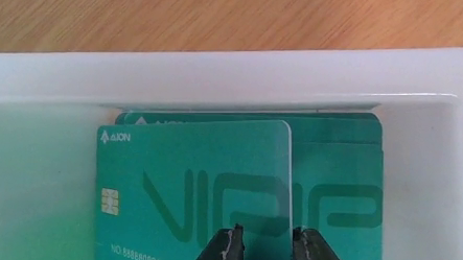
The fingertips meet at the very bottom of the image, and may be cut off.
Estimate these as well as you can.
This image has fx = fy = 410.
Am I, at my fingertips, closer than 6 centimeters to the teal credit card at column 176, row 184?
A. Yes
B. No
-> A. Yes
